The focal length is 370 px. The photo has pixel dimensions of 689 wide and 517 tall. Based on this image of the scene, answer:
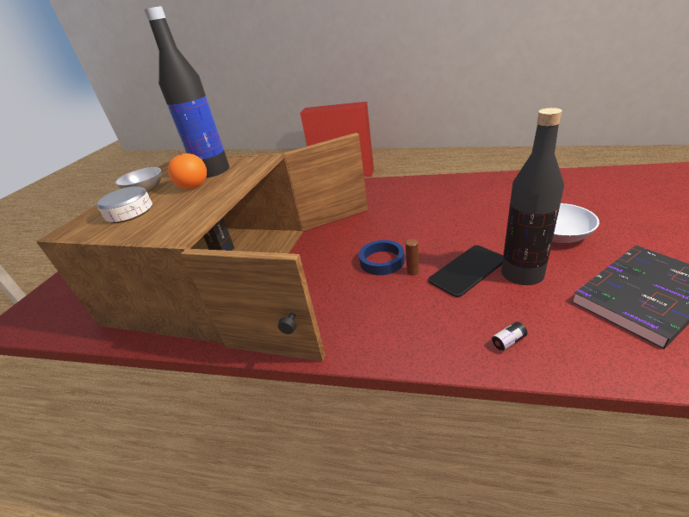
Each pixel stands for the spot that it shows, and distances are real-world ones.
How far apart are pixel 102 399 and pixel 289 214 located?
1.29 metres

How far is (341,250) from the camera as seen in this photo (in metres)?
0.87

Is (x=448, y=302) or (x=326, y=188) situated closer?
(x=448, y=302)

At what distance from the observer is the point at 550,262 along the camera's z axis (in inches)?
28.65

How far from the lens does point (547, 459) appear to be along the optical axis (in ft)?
3.71

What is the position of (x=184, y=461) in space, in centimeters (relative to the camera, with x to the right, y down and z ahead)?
(-55.6, 70.6, 129.0)

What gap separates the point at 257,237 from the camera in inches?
37.72

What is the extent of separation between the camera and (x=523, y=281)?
682mm

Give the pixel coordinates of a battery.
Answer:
(509,336)

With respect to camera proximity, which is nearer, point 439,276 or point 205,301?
point 205,301

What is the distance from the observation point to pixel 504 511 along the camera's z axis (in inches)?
40.92

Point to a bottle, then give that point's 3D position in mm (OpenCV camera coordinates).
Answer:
(534,207), at (305, -82, 595)

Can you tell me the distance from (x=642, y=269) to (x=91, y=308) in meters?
1.03

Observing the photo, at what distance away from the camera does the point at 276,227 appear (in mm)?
969

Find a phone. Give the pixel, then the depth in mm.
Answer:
[466,270], 730 mm

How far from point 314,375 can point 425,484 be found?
30.81 inches

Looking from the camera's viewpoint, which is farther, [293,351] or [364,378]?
[293,351]

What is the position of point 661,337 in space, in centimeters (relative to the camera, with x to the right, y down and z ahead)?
(45.8, 11.4, 53.6)

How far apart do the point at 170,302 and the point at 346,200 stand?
0.50 m

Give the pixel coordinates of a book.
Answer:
(641, 295)

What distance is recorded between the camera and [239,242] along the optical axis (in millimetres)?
950
